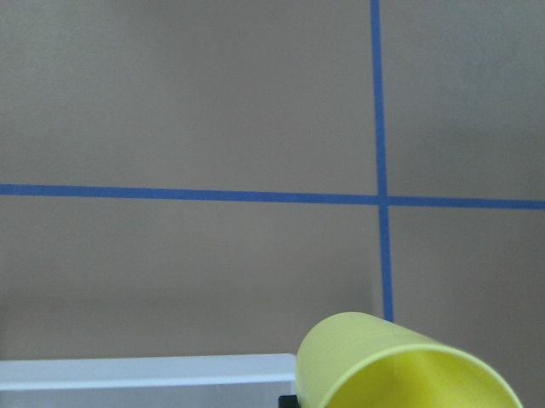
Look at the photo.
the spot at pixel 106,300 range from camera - 355 mm.
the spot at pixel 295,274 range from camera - 378 mm.
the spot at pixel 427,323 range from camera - 388 mm.
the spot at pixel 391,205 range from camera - 399 mm.
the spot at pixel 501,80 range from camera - 433 mm.
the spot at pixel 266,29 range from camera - 407 mm.
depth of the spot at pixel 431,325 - 388 mm.
